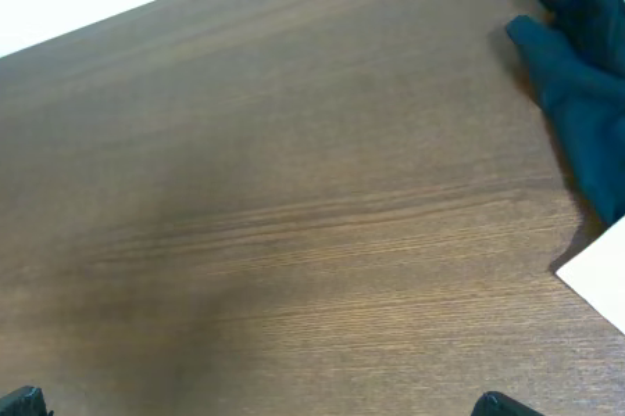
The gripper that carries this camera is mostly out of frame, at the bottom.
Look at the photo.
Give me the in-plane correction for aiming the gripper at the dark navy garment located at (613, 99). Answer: 0.246 metres right / 0.037 metres up
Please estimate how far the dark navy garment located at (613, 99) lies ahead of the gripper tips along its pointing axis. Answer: 0.257 metres
